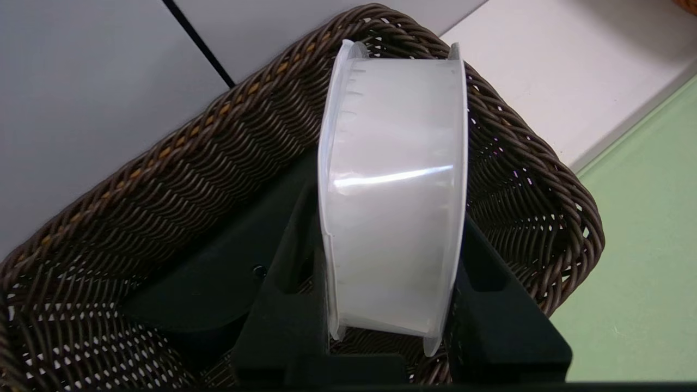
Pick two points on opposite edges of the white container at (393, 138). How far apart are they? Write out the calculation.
Real size ≈ 5.0 cm
Edge pixels: (319, 195), (465, 200)
Apparent size = √((465 - 319)² + (200 - 195)²) = 146 px
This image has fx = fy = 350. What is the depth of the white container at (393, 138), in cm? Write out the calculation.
Depth = focal length · real size / apparent size = 350 · 5.0 / 146 = 12.0 cm
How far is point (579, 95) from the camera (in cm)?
29.7
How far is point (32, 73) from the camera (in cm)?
13.7
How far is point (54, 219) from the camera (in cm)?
19.8
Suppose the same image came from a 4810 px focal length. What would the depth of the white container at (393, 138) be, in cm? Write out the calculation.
Depth = focal length · real size / apparent size = 4810 · 5.0 / 146 = 164.7 cm
